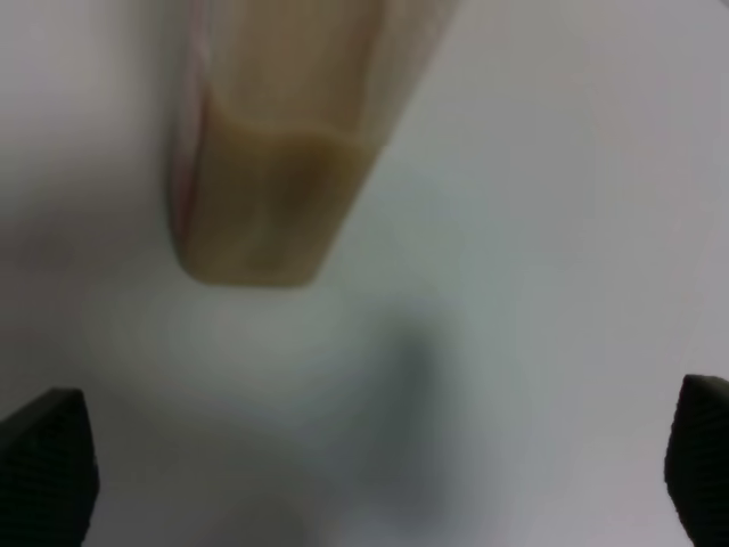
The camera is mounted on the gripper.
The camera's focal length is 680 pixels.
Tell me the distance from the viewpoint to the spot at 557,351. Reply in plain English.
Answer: The spot at 557,351 sits about 8 in away.
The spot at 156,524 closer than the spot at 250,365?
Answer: yes
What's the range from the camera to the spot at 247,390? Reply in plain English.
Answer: It's about 6 in away.
